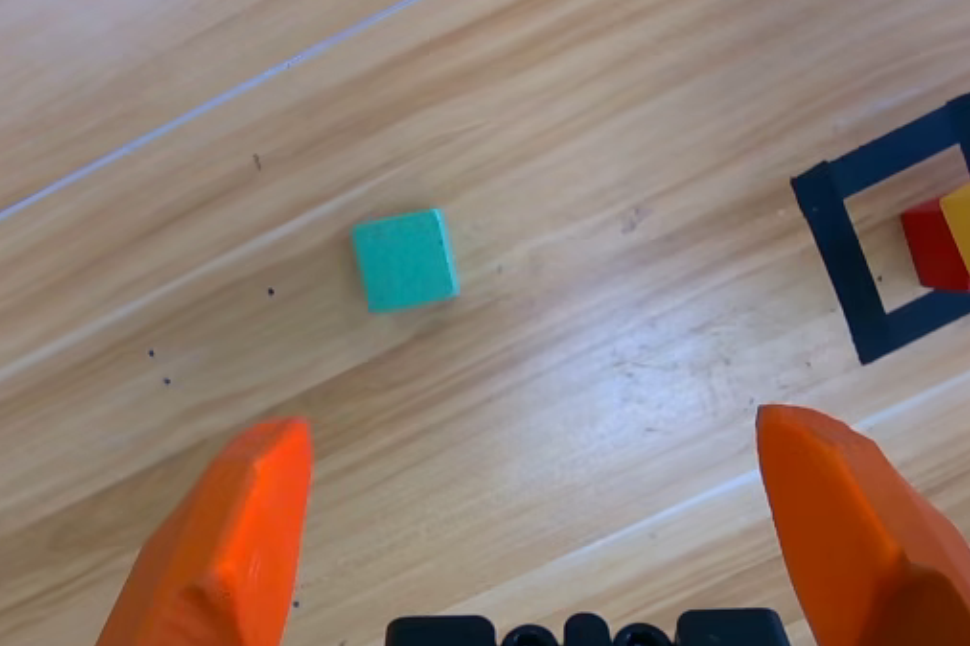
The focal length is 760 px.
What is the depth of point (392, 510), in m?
0.40
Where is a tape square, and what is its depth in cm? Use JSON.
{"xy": [894, 221], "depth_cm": 37.2}
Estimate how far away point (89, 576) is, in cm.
40.2
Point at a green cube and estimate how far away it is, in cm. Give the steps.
Location: (405, 259)
Endpoints: (360, 272), (452, 250)
Span in the image = sqrt((452 - 360)**2 + (272 - 250)**2) = 95 px
True span ~ 4.2 cm
Depth = focal length * true span / span in the image = 760 * 4.2 / 95 = 33.6 cm
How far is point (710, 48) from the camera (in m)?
0.36
